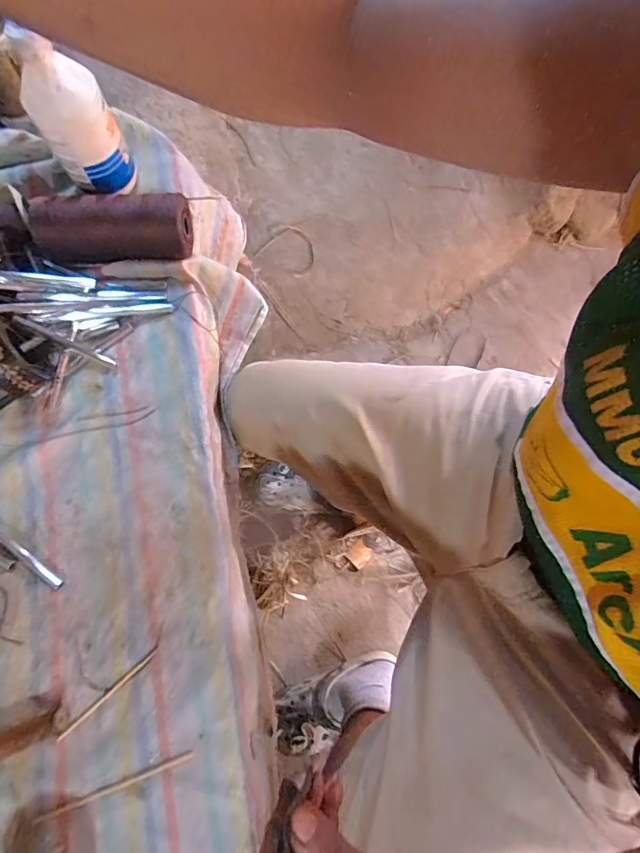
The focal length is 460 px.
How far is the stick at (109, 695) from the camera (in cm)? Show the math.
Endpoints: (56, 740), (158, 648)
Actual span ≈ 11.7 cm
Span in the image = √((158 − 56)² + (740 − 648)²) = 137 px
Distance from the camera = focal length × actual span ÷ span in the image = 460 × 11.7 ÷ 137 = 39.3 cm
